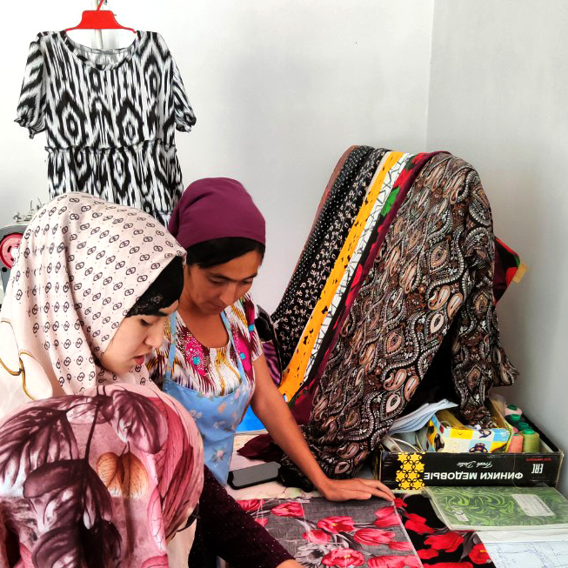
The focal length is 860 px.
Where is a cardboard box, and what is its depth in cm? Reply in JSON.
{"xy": [470, 467], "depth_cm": 164.5}
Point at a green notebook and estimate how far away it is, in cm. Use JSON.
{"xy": [504, 508], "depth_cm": 157.8}
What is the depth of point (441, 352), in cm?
176.6
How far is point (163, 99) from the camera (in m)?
2.383
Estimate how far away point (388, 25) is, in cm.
273.4
